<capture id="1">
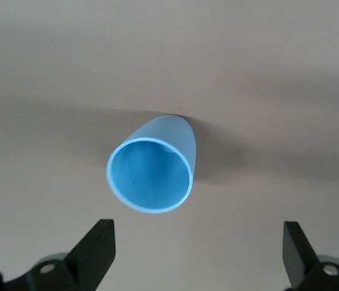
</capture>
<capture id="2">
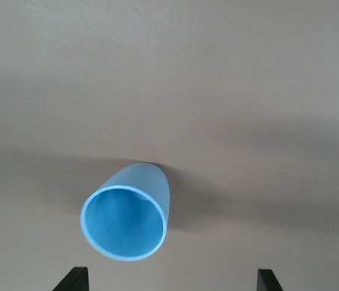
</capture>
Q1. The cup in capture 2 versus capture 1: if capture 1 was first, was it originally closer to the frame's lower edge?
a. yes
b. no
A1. b.

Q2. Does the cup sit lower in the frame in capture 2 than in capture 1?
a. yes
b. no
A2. a.

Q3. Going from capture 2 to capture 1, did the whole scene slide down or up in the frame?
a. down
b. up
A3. b.

